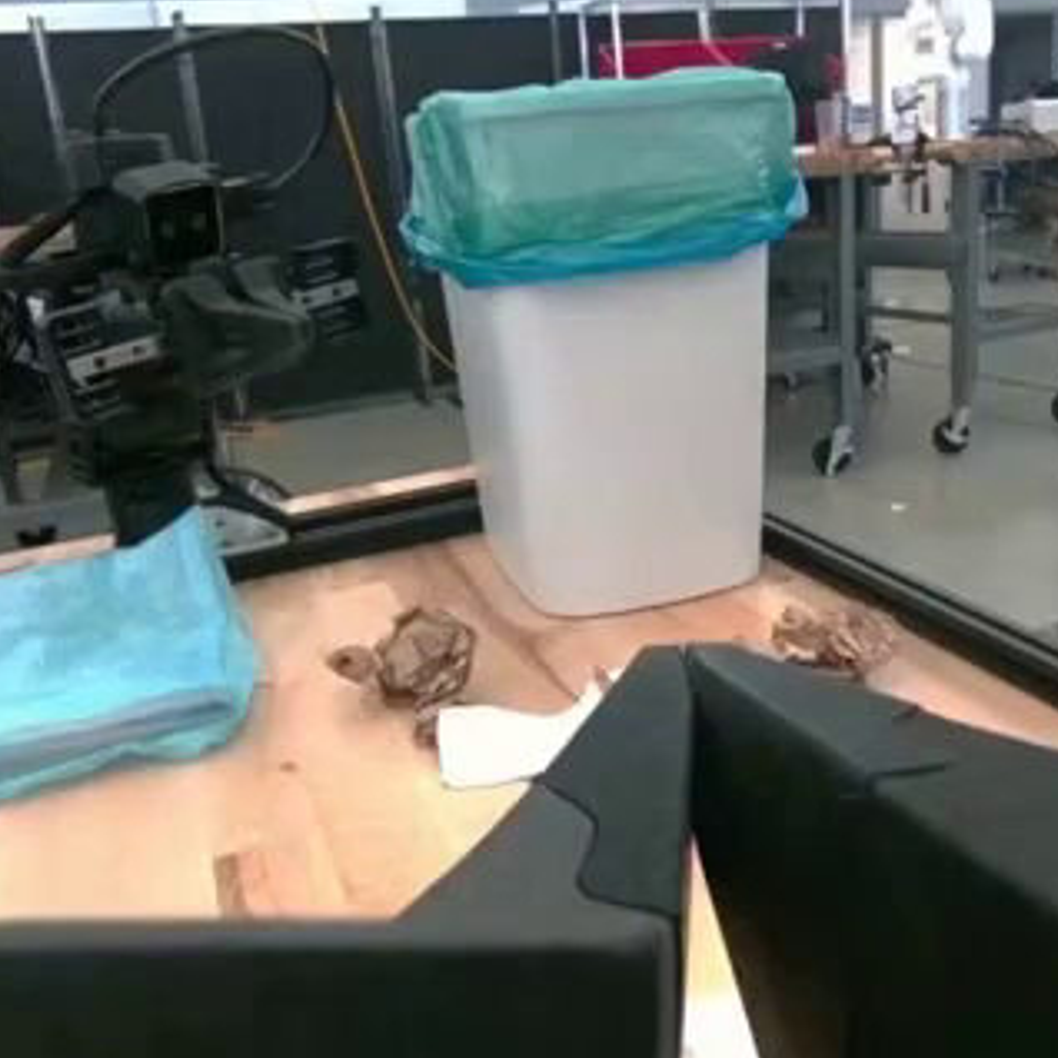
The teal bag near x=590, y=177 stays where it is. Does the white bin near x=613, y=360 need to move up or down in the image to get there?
up
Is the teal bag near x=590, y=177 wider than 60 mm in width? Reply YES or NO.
YES
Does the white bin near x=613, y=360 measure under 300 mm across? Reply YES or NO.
YES
